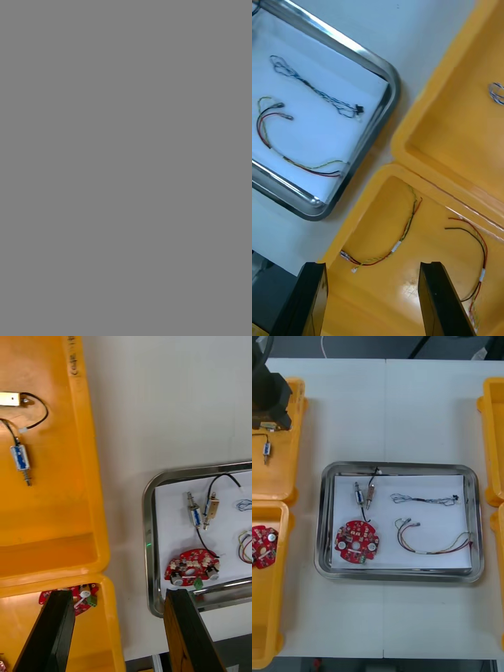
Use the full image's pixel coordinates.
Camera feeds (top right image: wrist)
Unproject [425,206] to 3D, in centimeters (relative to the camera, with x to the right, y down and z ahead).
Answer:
(8.1, 6.0, 32.2)

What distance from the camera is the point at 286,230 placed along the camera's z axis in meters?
0.37

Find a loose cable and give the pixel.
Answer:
(396, 245)

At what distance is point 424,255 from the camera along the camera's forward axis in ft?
1.12

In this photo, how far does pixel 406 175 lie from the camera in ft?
0.82

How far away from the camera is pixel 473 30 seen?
0.20m

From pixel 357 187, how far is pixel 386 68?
17.9cm

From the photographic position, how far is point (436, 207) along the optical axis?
0.32 meters

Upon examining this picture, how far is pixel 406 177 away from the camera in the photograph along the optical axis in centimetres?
25.0

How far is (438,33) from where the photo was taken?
26.7cm

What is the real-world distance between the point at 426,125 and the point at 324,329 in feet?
1.17

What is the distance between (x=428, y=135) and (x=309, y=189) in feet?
0.67

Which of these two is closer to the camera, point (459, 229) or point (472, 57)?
point (472, 57)

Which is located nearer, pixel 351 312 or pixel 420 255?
pixel 420 255

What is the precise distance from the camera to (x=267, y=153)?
13.27 inches

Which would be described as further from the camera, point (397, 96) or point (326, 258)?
point (326, 258)

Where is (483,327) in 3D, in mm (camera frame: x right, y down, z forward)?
(191, 277, 356)

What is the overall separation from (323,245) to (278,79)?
28.0cm
